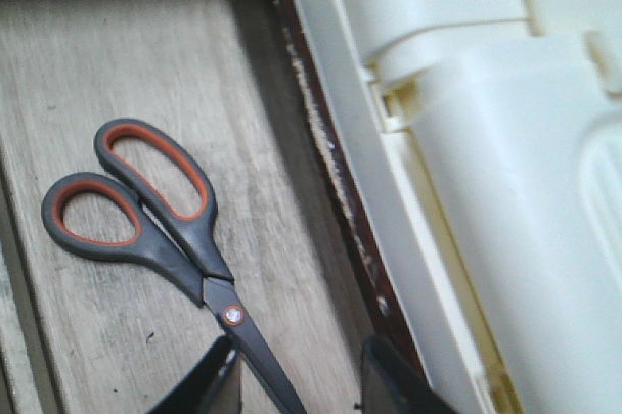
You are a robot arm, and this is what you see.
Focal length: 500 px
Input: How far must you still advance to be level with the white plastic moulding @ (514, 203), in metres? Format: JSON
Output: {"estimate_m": 0.061}
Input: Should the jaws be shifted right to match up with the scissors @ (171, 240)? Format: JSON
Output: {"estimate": false}
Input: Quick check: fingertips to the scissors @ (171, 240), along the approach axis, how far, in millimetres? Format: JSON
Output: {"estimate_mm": 141}
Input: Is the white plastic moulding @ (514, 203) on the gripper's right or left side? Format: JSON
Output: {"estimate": "right"}
